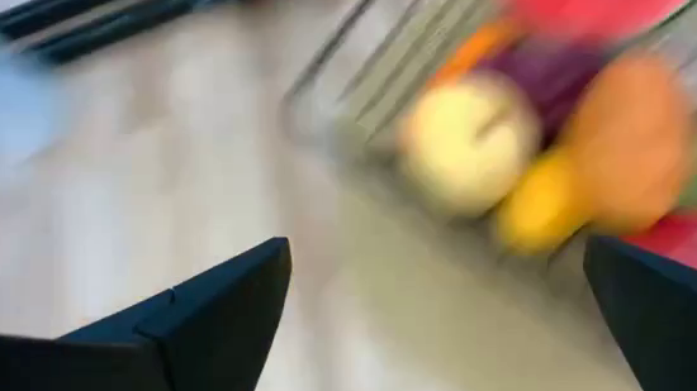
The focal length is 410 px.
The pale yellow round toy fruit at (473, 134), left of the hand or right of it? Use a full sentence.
Relative to my fingers, the pale yellow round toy fruit at (473, 134) is on my right.
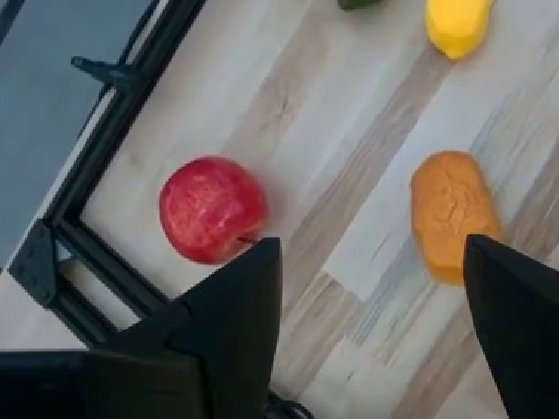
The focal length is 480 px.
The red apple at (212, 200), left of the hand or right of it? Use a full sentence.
Relative to my fingers, the red apple at (212, 200) is on my left.
